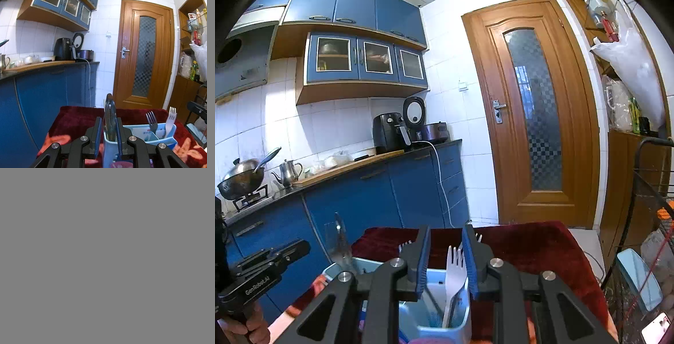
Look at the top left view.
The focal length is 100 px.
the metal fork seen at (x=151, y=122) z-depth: 19.9 cm
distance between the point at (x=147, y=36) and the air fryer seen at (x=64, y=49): 112.0 cm
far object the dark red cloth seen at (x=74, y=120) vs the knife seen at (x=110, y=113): the dark red cloth
